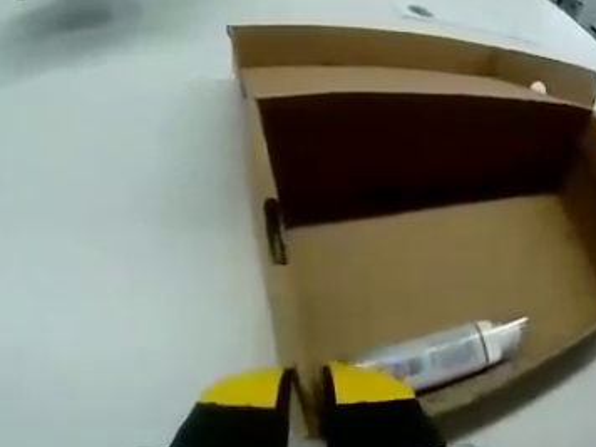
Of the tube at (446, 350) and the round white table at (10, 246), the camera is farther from the round white table.
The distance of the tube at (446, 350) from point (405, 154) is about 12.6 cm.
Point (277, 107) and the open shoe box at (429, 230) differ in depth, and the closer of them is point (277, 107).
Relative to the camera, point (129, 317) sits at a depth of 19.2 cm.
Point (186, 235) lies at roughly 22.5 cm from the camera.
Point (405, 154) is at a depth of 22.3 cm.
